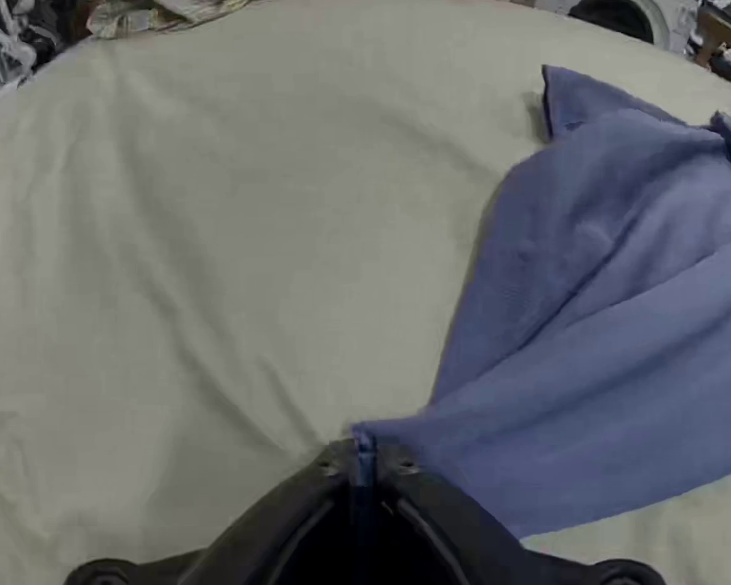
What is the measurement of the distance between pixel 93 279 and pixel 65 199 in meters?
0.09

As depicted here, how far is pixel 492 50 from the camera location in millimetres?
305

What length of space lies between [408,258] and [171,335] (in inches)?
3.94

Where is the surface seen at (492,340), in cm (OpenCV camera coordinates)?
(4.6, 1.7, 12.4)

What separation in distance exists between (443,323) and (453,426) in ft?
0.13

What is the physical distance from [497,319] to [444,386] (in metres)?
0.03

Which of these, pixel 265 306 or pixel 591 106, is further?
pixel 591 106

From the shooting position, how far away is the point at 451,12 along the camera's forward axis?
42.1cm

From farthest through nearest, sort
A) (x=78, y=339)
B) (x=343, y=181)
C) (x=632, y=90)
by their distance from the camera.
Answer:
(x=632, y=90) → (x=343, y=181) → (x=78, y=339)

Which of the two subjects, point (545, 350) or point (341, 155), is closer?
point (545, 350)

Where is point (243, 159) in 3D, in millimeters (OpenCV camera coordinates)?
(-68, -74, 184)

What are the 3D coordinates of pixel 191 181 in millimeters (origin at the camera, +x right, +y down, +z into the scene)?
(-95, -61, 175)

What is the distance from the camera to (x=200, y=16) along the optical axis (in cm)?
38.1

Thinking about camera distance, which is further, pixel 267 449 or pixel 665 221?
pixel 665 221

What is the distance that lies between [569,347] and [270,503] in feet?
0.34

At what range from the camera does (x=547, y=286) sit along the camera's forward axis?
12.6 cm

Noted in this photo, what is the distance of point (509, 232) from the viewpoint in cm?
14.2

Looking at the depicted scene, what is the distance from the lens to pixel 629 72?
13.25 inches

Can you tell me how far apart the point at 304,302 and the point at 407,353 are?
43 millimetres

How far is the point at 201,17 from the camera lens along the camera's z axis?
0.38 metres

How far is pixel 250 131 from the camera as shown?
0.20 meters

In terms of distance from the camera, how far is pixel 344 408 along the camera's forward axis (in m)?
0.11

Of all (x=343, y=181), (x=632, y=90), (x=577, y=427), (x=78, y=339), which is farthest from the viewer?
(x=632, y=90)
